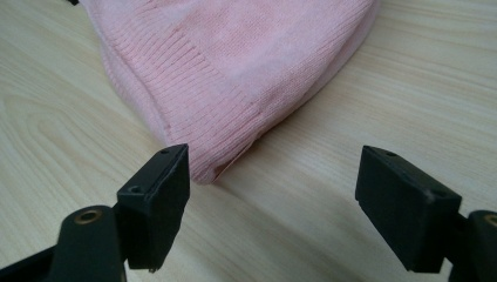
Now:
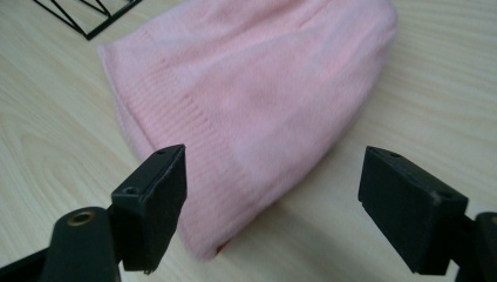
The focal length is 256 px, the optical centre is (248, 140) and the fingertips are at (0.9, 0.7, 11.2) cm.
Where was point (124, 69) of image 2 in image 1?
[110, 14]
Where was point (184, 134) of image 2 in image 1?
[176, 69]
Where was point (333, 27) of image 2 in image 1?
out of view
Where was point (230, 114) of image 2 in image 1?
[224, 46]
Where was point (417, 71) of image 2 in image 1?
[419, 5]
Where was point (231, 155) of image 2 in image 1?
[227, 81]
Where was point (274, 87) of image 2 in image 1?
[270, 13]
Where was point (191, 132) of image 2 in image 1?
[183, 66]
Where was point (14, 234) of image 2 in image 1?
out of view
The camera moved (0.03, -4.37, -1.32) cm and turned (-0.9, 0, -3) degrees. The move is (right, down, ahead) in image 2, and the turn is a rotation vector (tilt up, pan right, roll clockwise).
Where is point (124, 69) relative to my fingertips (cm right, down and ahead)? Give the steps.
Same point in image 1: (110, 14)
Lens distortion: small
Corrected for the turn = (110, 14) rotated by (0.9, 0, 3) degrees = (116, 2)
Disparity in y = 2 − 69 = -67 px
Pixels from centre = 2 − 140 = -138 px
Depth = (focal length × move down − pixels from centre × move ahead) / disparity = (256 × (-4.37) − (-138) × (-1.32)) / (-67) = (-1118.72 − 182.16) / (-67) = -1300.88 / (-67) = 19.4 cm
Right of the camera = (x − centre x) × depth / focal length = (124 − 248) × 19.4 / 256 = -9.4 cm
Down from the camera = (y − centre y) × depth / focal length = (69 − 140) × 19.4 / 256 = -5.4 cm
Offset = (right, down, depth) − fingertips = (-9.4, -5.4, 19.4) − (0.9, 0.7, 11.2) = (-10.3, -6.1, 8.2) cm
Would the fingertips close on that exact spot? no
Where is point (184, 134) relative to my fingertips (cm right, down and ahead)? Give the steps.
Same point in image 1: (176, 69)
Lens distortion: small
Corrected for the turn = (176, 69) rotated by (0.9, 0, 3) degrees = (180, 61)
Disparity in y = 61 − 134 = -73 px
Pixels from centre = 61 − 140 = -79 px
Depth = (focal length × move down − pixels from centre × move ahead) / disparity = (256 × (-4.37) − (-79) × (-1.32)) / (-73) = (-1118.72 − 104.28) / (-73) = -1223 / (-73) = 16.8 cm
Right of the camera = (x − centre x) × depth / focal length = (184 − 248) × 16.8 / 256 = -4.2 cm
Down from the camera = (y − centre y) × depth / focal length = (134 − 140) × 16.8 / 256 = -0.4 cm
Offset = (right, down, depth) − fingertips = (-4.2, -0.4, 16.8) − (0.9, 0.7, 11.2) = (-5.1, -1.1, 5.6) cm
Would the fingertips close on that exact spot? no
